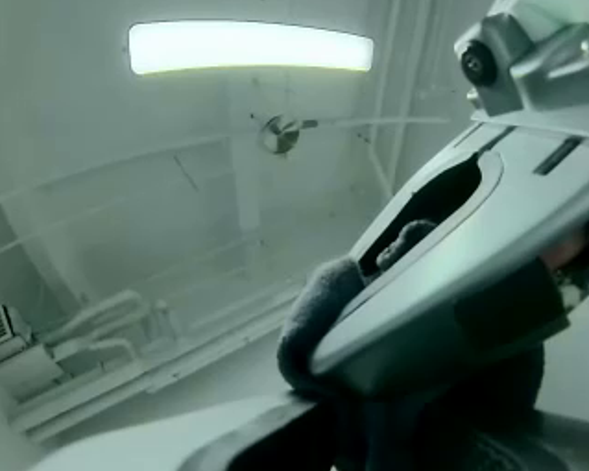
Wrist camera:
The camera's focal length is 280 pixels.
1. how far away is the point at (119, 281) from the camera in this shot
6.4 ft or so.
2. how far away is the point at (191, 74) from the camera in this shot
5.4 ft or so.
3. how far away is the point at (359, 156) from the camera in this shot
8.5 ft or so.
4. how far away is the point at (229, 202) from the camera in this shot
7.0 ft or so.
